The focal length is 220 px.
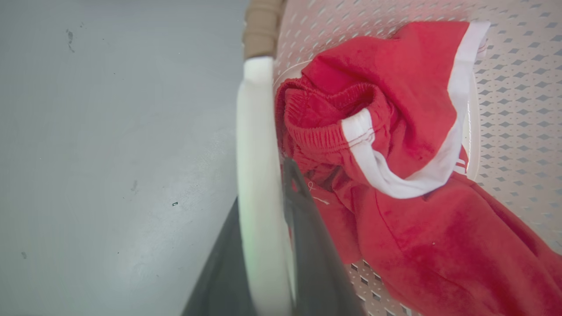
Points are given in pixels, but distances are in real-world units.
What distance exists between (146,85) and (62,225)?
28.1 centimetres

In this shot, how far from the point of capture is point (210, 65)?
39.1cm

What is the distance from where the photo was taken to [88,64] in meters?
0.36

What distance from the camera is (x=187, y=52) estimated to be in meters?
0.39

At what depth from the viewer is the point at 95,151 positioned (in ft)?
1.18

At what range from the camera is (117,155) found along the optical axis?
0.36m

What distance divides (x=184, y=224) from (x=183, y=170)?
0.10 m

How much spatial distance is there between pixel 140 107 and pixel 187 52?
129 mm

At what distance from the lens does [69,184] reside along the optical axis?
35.2 cm

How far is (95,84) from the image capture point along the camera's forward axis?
36.2cm

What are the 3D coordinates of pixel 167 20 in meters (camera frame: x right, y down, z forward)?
(-0.205, -0.238, 0.384)

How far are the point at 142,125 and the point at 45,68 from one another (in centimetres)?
19.3

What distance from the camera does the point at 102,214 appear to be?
1.170 feet

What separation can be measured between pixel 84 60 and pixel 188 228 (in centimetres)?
34.5

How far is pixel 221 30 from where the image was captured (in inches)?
15.76

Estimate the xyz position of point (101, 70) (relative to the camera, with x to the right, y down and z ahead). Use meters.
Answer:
(-0.311, -0.140, 0.363)

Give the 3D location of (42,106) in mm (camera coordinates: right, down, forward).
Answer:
(-410, -77, 350)

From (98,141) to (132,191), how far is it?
104 millimetres
